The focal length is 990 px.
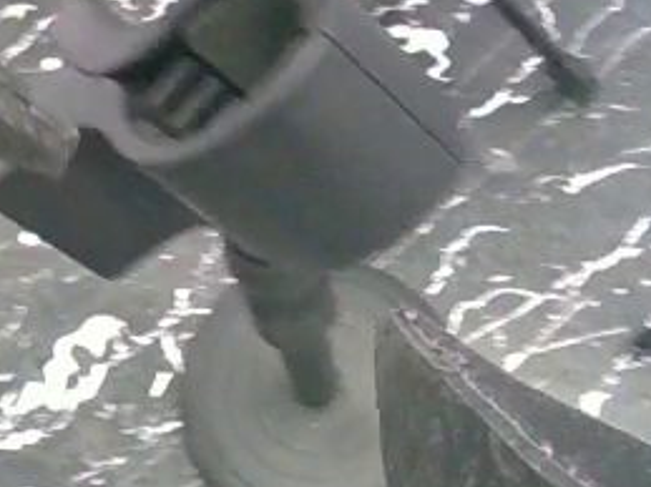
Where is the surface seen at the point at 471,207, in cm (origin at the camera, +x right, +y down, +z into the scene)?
(5.8, -1.5, 41.9)

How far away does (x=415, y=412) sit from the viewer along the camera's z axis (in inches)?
5.01

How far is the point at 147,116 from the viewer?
0.583 feet

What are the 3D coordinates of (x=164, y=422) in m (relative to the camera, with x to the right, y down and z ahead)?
(-0.065, 0.072, 0.393)

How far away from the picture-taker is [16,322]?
412mm

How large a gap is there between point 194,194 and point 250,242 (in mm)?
16

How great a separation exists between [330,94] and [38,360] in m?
0.292

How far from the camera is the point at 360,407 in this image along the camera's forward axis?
39.0 centimetres

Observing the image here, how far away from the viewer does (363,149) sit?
157 millimetres

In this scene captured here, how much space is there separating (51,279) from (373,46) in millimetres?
296

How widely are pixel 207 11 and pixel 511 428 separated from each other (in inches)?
4.07

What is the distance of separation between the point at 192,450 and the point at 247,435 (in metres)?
0.023

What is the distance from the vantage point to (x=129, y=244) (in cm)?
21.3

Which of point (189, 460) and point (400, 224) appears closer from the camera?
point (400, 224)

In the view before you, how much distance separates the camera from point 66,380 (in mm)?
401

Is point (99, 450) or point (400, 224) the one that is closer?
point (400, 224)

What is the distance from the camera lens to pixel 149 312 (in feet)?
1.345

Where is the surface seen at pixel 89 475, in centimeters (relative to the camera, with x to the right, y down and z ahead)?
(-9.4, 9.3, 38.7)

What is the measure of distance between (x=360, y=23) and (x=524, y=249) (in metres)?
0.270

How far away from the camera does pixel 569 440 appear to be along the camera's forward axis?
0.098 m
